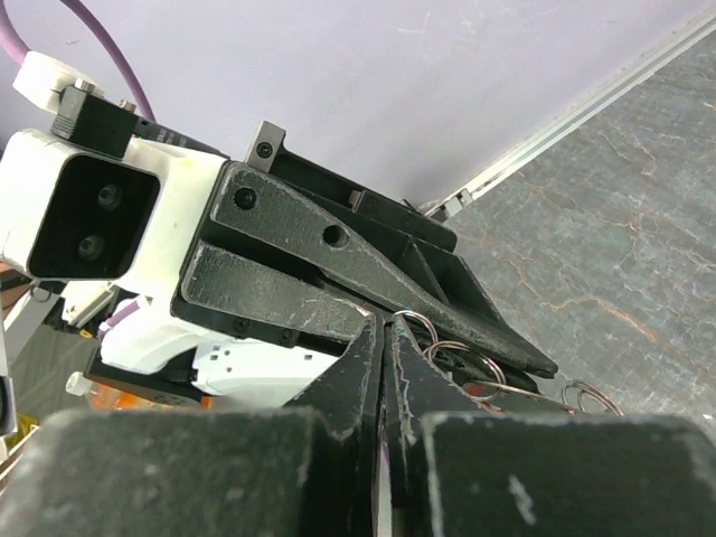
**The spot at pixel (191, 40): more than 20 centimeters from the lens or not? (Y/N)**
Y

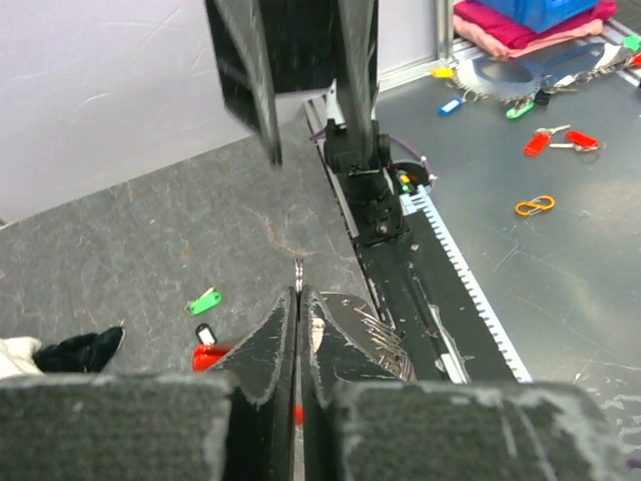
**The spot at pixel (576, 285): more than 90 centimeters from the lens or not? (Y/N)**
N

